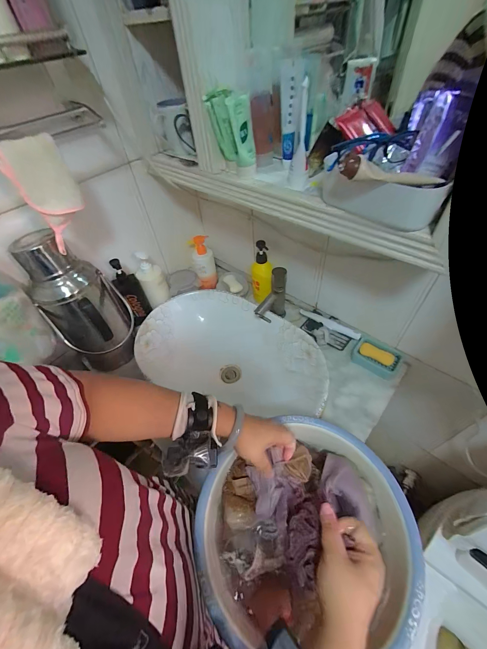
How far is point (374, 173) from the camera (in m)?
0.346
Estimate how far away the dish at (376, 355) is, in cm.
76.0
